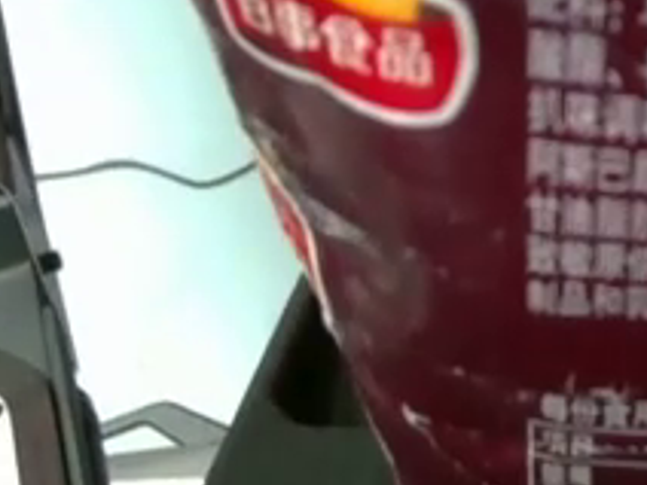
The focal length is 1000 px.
1. In this picture, how far from the camera is the spot at pixel x=355, y=456? A rough figure will do.
9 centimeters
2. Quick one: how much further out is the spot at pixel x=285, y=443 than the spot at pixel x=486, y=471? A rough figure will do.
2 centimeters
3. The spot at pixel x=172, y=135 is how far from the camera? A rough figure will do.
140 centimeters
